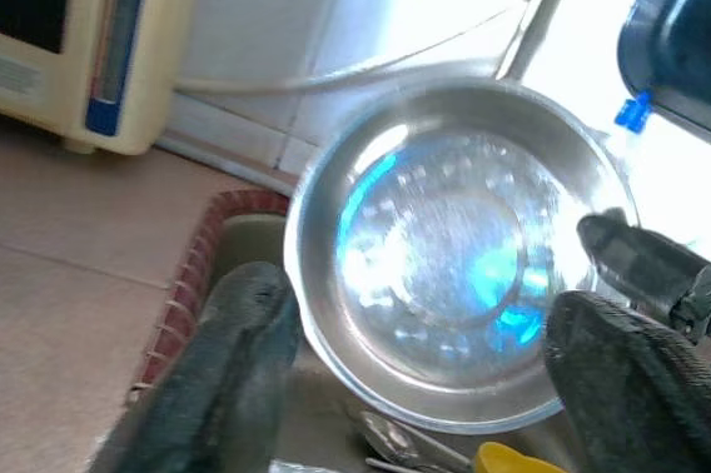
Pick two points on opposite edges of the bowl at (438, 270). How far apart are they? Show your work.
Actual size: about 15.7 cm
Edges: (382, 411), (513, 86)
Size in pixels = sqrt((513 - 382)^2 + (411 - 86)^2) = 350 px
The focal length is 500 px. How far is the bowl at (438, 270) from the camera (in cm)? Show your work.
Distance = focal length * actual size / size in pixels = 500 * 15.7 / 350 = 22.4 cm
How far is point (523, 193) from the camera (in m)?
0.24
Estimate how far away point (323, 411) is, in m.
0.44
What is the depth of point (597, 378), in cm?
8.3
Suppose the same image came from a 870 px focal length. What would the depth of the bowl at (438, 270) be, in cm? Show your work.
Distance = focal length * actual size / size in pixels = 870 * 15.7 / 350 = 39.0 cm
